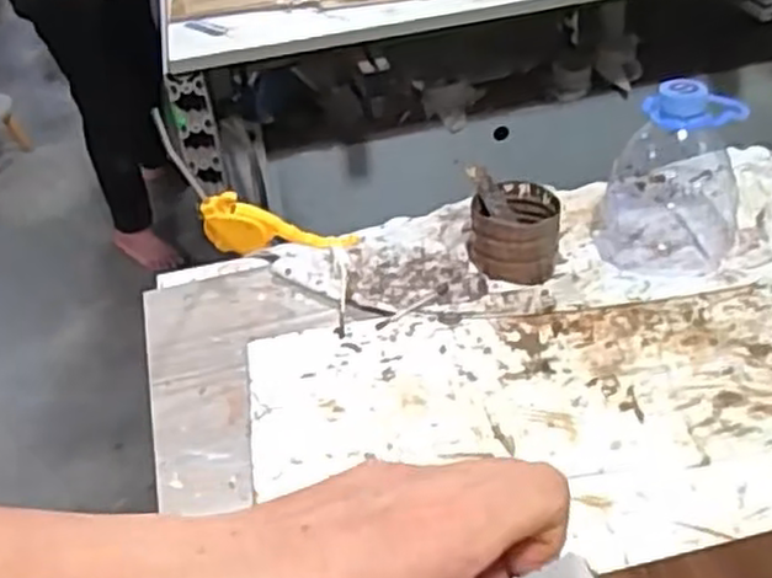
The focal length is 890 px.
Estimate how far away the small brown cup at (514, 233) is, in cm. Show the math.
Edge pixels: (514, 180), (514, 284)
Actual size parallel to the image plane ~ 7.6 cm
Apparent size = 284 - 180 = 104 px
Distance from the camera = focal length * actual size / apparent size = 890 * 7.6 / 104 = 65.0 cm
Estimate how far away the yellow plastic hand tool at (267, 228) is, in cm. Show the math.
Edge pixels: (205, 198), (347, 247)
Actual size parallel to the image plane ~ 12.4 cm
Apparent size = sqrt((347 - 205)**2 + (247 - 198)**2) = 150 px
Distance from the camera = focal length * actual size / apparent size = 890 * 12.4 / 150 = 73.6 cm
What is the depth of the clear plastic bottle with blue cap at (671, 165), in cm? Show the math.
Edge pixels: (674, 78), (673, 276)
Actual size parallel to the image plane ~ 14.1 cm
Apparent size = sqrt((674 - 673)**2 + (276 - 78)**2) = 198 px
Distance from the camera = focal length * actual size / apparent size = 890 * 14.1 / 198 = 63.4 cm
